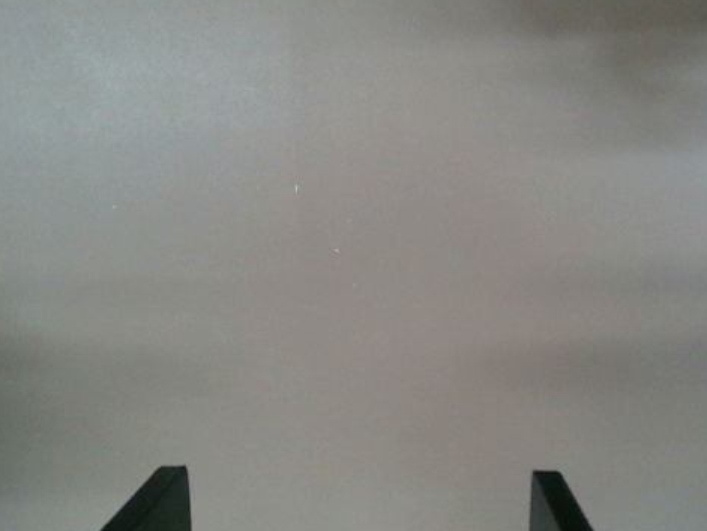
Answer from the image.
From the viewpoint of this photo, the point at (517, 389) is 22 in away.
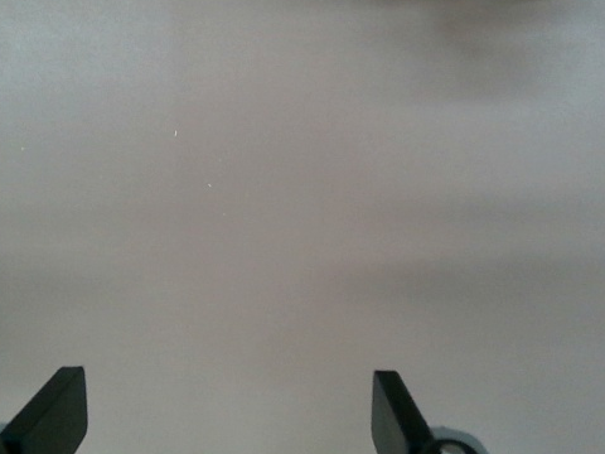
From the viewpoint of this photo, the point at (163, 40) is 19 in away.
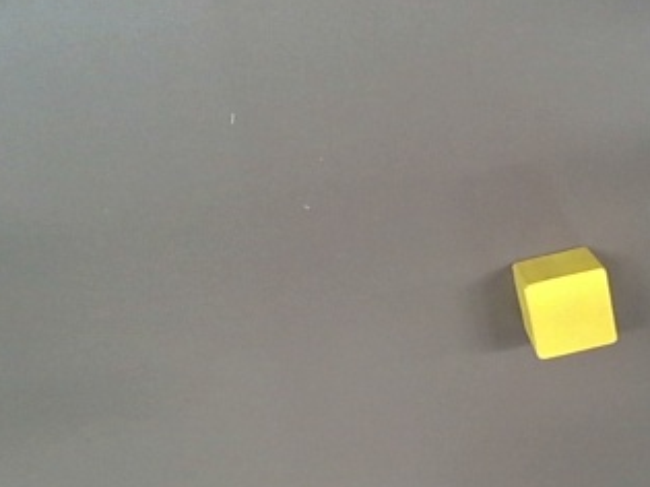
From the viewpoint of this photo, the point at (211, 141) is 19 in away.
